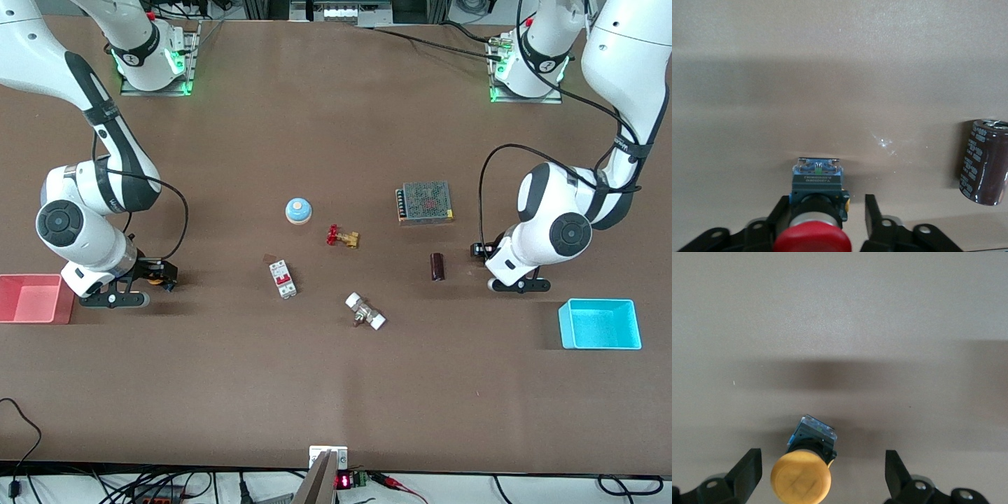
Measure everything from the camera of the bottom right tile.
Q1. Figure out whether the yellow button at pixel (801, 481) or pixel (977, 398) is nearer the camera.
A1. yellow button at pixel (801, 481)

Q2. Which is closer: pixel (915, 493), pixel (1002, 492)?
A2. pixel (915, 493)

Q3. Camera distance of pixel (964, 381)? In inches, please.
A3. 8

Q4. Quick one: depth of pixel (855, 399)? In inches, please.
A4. 8

